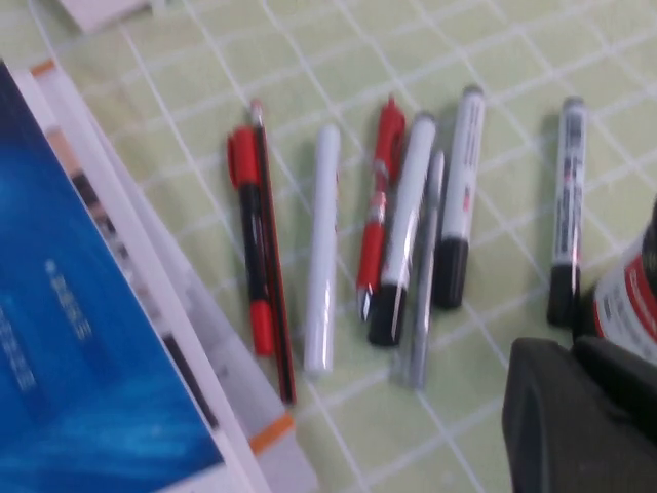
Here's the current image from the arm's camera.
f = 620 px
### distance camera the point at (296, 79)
About 0.404m

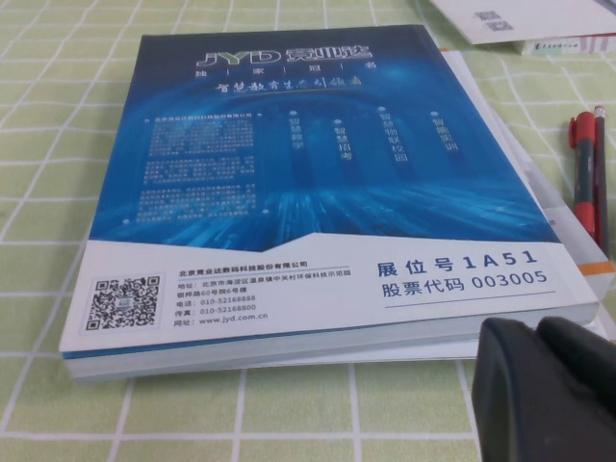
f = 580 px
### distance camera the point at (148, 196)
About 0.293m

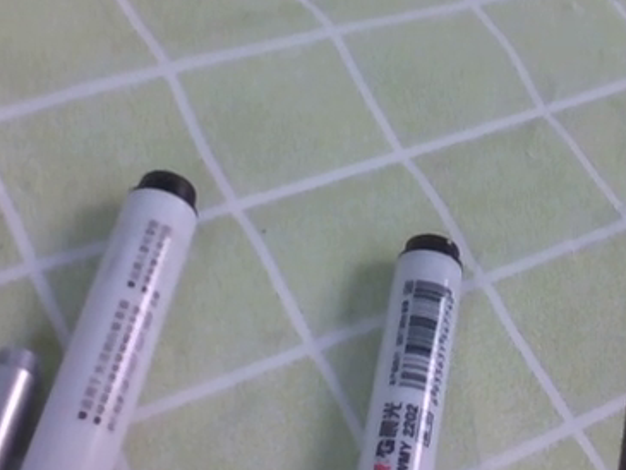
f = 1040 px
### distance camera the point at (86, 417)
About 0.192m

